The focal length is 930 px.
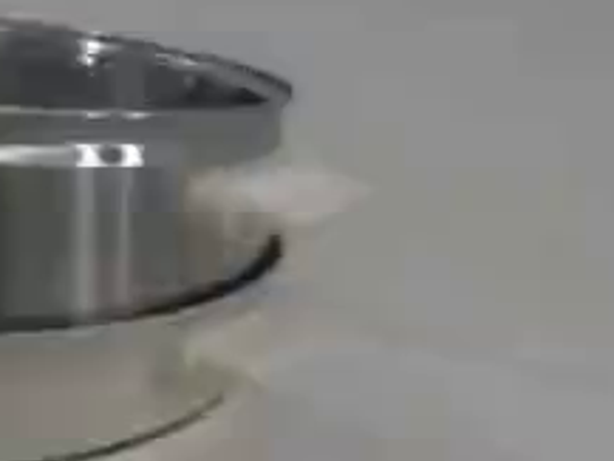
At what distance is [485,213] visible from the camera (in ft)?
2.38

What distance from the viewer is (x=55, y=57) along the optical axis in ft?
1.80

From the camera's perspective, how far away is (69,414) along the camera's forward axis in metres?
0.35

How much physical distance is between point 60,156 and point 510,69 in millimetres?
463

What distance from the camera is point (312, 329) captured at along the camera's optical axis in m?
0.78

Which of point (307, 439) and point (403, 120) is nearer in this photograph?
point (307, 439)

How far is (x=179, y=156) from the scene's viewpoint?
34.0cm

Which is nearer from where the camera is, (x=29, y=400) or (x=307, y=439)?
(x=29, y=400)

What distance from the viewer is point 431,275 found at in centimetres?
75.2

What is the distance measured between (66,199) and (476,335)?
1.603ft

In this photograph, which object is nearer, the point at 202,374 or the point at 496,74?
the point at 202,374

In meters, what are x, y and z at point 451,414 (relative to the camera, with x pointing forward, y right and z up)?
(0.623, 0.100, -0.127)

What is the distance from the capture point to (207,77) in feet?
1.67

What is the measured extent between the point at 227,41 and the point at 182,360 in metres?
0.46

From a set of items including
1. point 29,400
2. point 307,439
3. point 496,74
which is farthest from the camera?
point 496,74

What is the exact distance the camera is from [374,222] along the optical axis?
0.76m

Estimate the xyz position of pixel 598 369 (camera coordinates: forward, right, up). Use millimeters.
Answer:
(711, 231, -109)

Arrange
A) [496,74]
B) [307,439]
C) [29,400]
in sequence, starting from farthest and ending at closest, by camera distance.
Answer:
[496,74]
[307,439]
[29,400]

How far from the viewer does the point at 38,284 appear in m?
0.32

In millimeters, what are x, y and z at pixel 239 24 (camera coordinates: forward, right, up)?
(773, -53, 164)

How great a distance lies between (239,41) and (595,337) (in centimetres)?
37.3

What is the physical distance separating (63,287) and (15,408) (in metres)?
0.05

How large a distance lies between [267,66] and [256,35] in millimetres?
26
